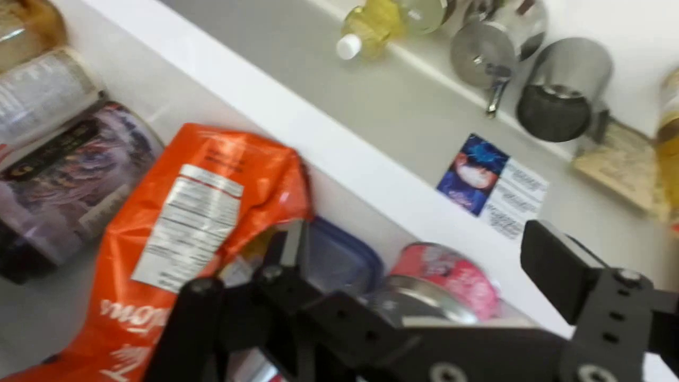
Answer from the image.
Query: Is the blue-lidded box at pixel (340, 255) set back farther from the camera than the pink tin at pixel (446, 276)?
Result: Yes
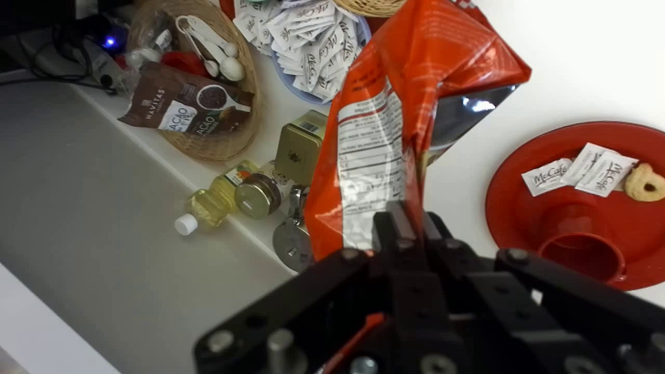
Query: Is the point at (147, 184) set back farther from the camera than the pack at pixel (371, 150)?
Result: Yes
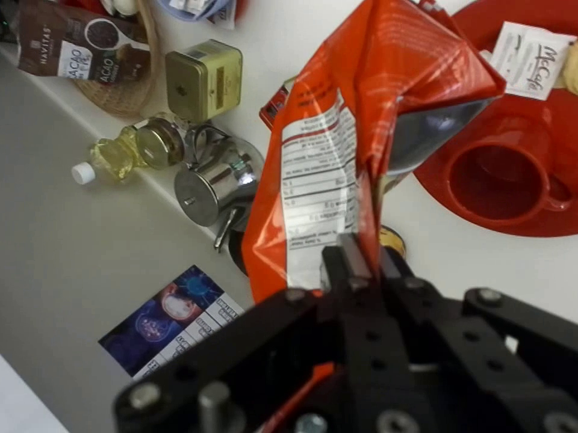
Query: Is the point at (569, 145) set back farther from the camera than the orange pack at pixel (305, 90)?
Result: Yes
